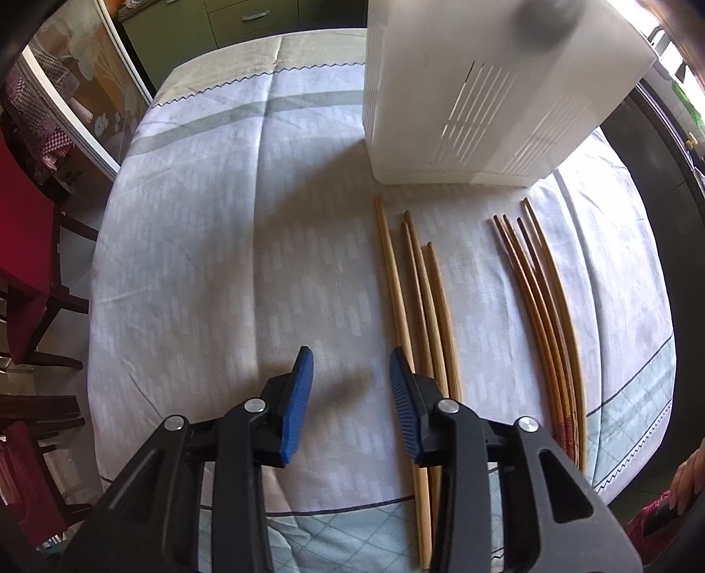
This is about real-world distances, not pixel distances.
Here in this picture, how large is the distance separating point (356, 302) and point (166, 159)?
0.622 ft

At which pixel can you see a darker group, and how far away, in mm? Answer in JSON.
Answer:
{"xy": [542, 300], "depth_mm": 142}

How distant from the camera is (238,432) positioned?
6.5cm

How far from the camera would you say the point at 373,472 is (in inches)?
4.74

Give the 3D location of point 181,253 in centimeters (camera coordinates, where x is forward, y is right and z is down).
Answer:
(14.6, -10.6, -2.2)

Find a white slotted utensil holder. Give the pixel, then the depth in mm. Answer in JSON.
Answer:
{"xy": [463, 97], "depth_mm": 87}

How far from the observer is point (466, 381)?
13.3 centimetres

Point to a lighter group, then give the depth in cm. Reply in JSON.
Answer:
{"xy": [419, 291], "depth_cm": 14.3}

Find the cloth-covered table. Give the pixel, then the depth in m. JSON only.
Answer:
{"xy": [198, 265], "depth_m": 0.144}

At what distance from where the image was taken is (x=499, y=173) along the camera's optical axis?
14.7cm

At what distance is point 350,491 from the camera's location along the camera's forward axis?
4.60 inches

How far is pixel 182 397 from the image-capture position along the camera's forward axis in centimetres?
12.5

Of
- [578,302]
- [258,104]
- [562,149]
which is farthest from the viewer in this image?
[258,104]

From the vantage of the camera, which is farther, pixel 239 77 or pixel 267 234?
pixel 239 77

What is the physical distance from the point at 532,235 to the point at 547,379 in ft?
0.321

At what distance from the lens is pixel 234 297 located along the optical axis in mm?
140

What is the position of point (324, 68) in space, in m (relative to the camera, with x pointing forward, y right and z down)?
(0.194, -0.025, -0.209)

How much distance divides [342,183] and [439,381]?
12.8cm

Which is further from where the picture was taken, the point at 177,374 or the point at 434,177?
the point at 434,177

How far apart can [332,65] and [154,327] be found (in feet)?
0.879

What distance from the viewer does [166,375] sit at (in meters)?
0.128
